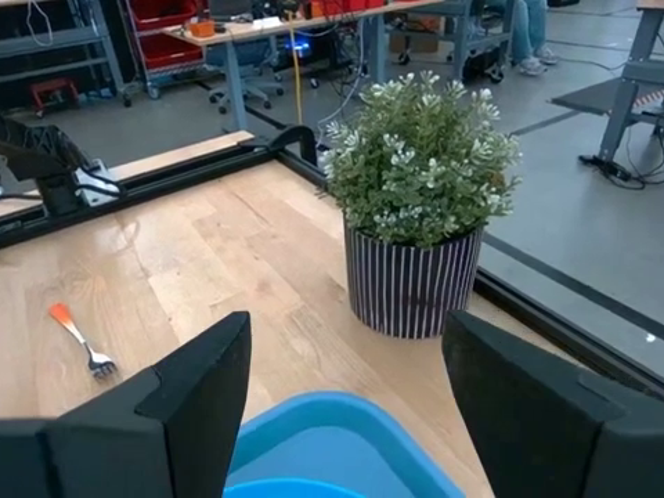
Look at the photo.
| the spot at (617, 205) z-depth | 2.072 m. |
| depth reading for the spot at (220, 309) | 0.483 m. |
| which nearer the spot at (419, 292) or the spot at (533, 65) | The spot at (419, 292). |
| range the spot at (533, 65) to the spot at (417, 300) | 3.811 m. |
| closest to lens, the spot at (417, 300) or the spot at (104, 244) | The spot at (417, 300). |
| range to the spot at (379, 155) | 0.361 m. |
